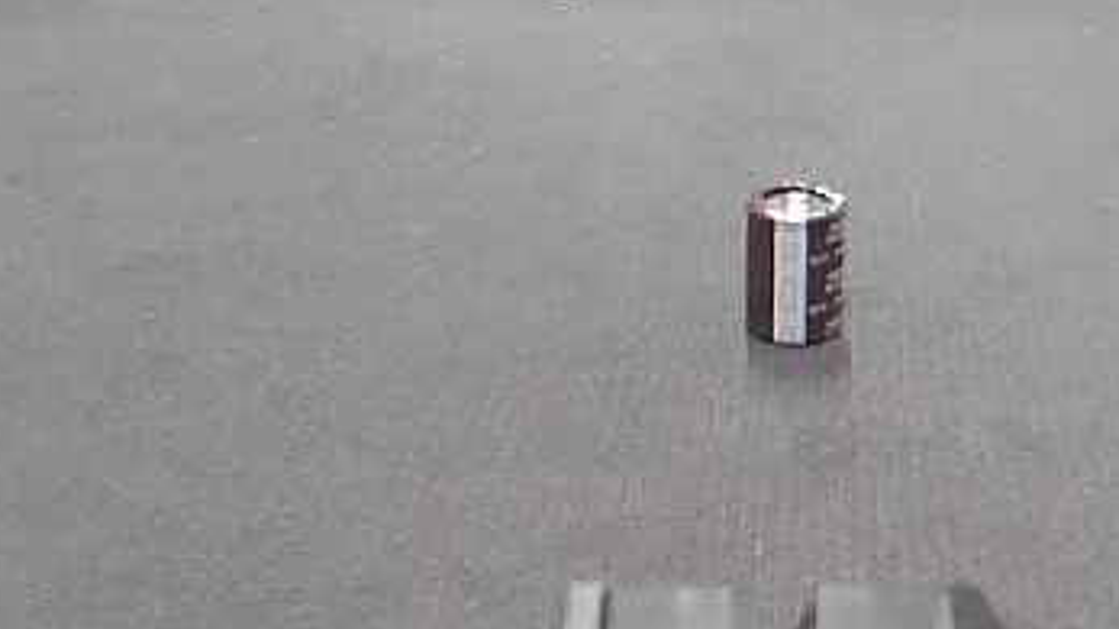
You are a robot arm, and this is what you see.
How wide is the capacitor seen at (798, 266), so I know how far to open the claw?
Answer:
about 2.9 cm
